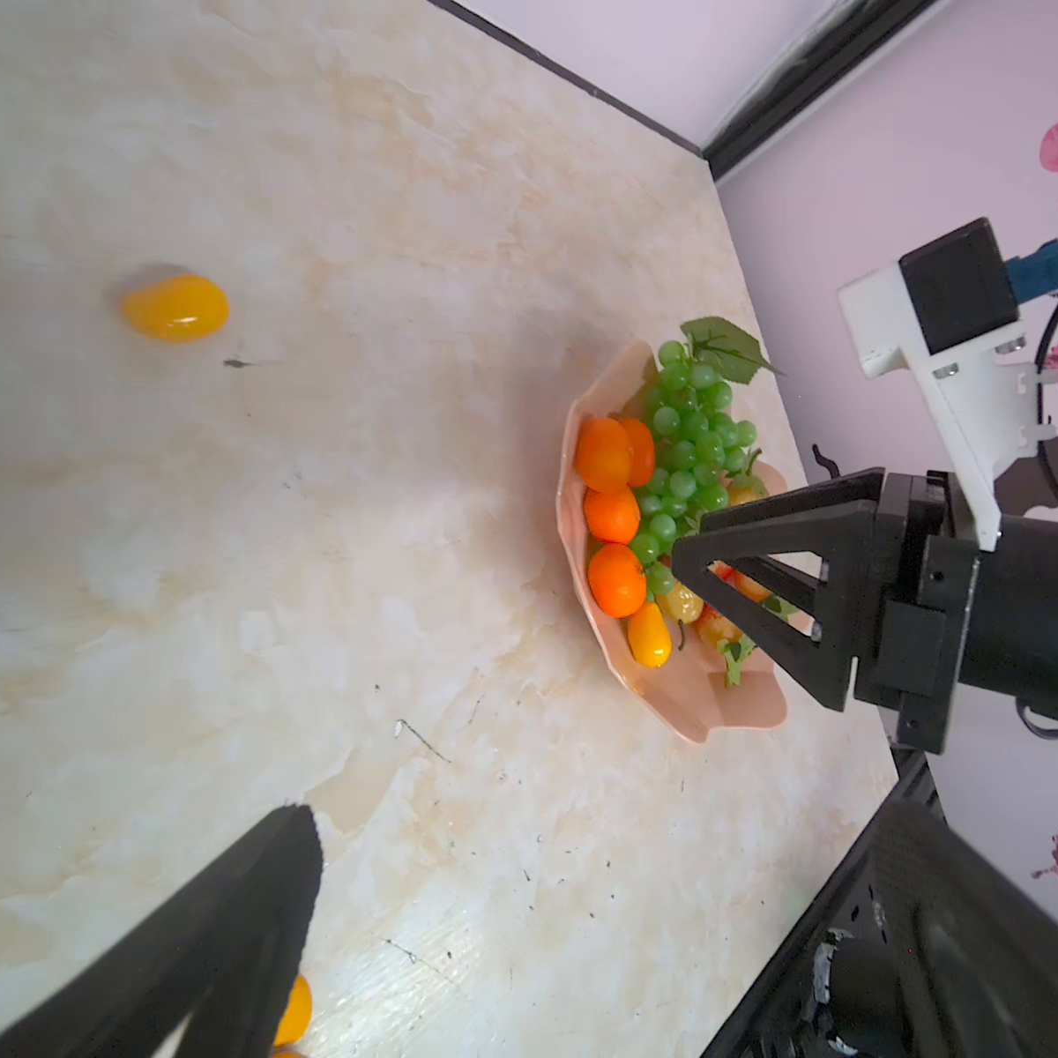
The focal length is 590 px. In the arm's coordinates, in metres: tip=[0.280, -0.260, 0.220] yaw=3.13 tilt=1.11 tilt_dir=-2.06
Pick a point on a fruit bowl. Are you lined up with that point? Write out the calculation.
Fruit bowl: at (685, 692)
Going straight down, the gripper lands at: (236, 825)
Gap right in the image ~ 0.239 m
Gap up in the image ~ 0.069 m
Image right, in the arm's axes = (cos(yaw), sin(yaw)) = (cos(3.13), sin(3.13)) = (-1.000, 0.012)
Image up, in the arm's axes = (-sin(yaw), cos(yaw)) = (-0.012, -1.000)
Move = gap right * image right + gap up * image up = 0.239 * (-1.000, 0.012) + 0.069 * (-0.012, -1.000) = (-0.240, -0.066) m
Goal = tip + move = (0.280, -0.260) + (-0.240, -0.066) = (0.040, -0.326) m
Distance to move = sqrt((-0.240)**2 + (-0.066)**2) = 0.249 m
Lined up (within 0.02 m)? 0.249 >= 0.02, so no
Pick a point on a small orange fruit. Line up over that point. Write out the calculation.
Small orange fruit: at (614, 570)
Going straight down, the gripper lands at: (236, 825)
Gap right in the image ~ 0.173 m
Gap up in the image ~ 0.129 m
Image right, in the arm's axes = (cos(yaw), sin(yaw)) = (cos(3.13), sin(3.13)) = (-1.000, 0.012)
Image up, in the arm's axes = (-sin(yaw), cos(yaw)) = (-0.012, -1.000)
Move = gap right * image right + gap up * image up = 0.173 * (-1.000, 0.012) + 0.129 * (-0.012, -1.000) = (-0.175, -0.127) m
Goal = tip + move = (0.280, -0.260) + (-0.175, -0.127) = (0.105, -0.387) m
Distance to move = sqrt((-0.175)**2 + (-0.127)**2) = 0.216 m
Lined up already (within 0.02 m)? 0.216 >= 0.02, so no
